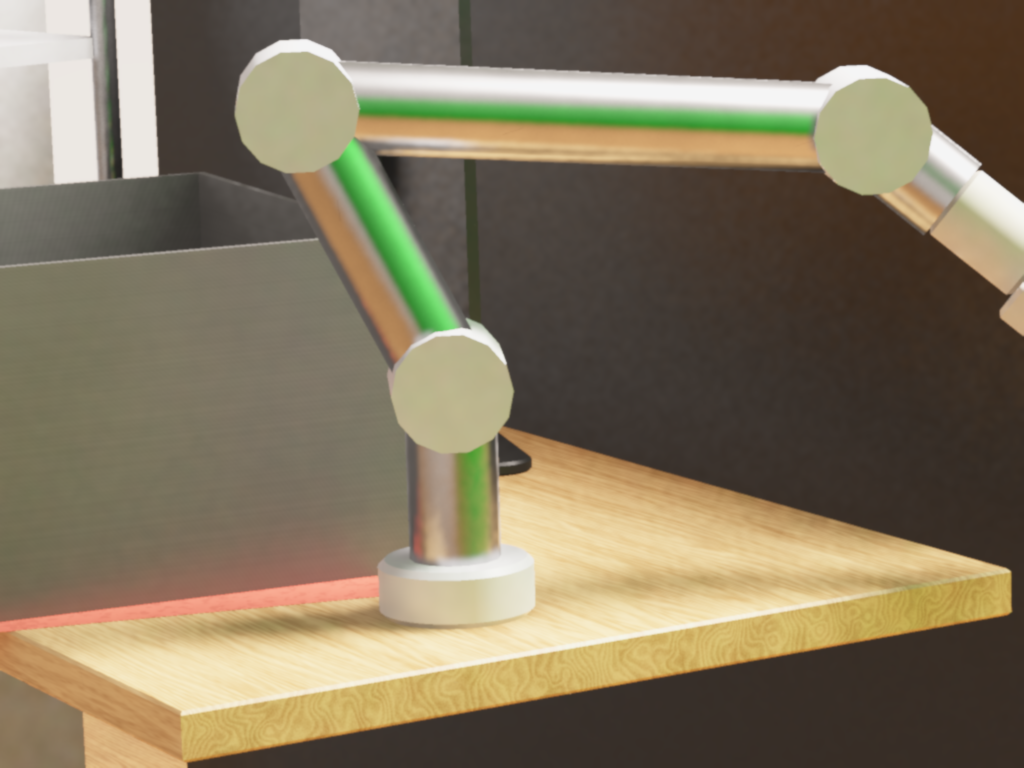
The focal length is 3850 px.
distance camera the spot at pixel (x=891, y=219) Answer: Roughly 8.9 feet.
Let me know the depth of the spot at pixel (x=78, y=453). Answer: Roughly 7.8 feet.
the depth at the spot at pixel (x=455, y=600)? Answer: Roughly 7.6 feet.
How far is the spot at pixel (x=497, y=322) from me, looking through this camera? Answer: Roughly 10.6 feet.
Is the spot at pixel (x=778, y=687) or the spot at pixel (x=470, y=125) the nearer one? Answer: The spot at pixel (x=470, y=125).
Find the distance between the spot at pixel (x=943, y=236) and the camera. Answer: Roughly 7.8 feet.
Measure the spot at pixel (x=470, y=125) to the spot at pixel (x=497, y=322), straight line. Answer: Roughly 3.1 feet.
